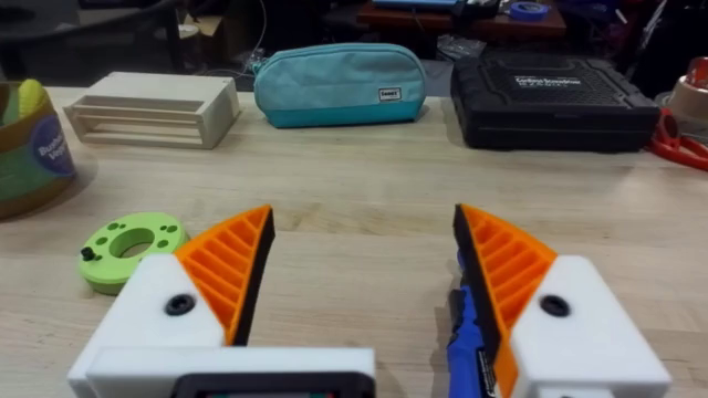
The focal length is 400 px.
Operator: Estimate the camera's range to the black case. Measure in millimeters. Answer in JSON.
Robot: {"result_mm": 493}
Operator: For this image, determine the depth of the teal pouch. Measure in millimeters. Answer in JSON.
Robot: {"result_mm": 545}
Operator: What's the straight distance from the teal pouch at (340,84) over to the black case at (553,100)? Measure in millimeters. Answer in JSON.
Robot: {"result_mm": 270}
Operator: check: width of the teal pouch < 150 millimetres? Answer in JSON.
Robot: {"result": true}
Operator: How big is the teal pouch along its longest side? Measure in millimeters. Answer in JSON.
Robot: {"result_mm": 236}
